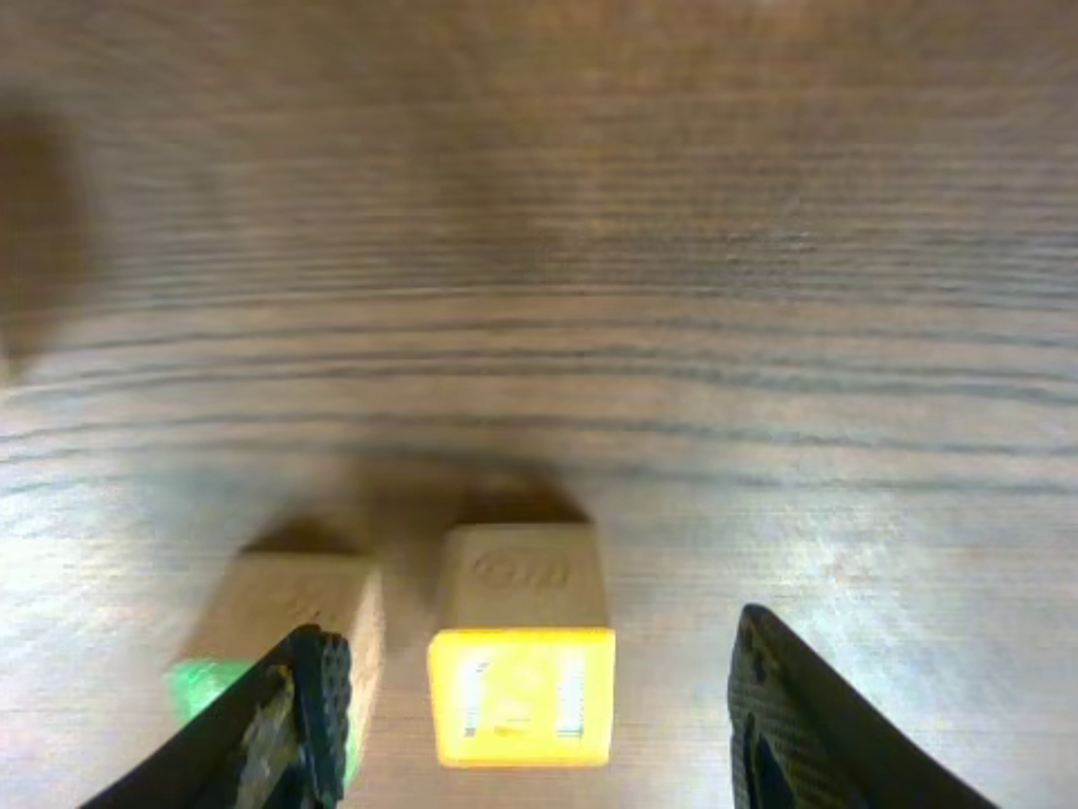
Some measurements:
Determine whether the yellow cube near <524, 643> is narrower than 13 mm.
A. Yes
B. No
B

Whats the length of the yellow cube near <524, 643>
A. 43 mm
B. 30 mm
A

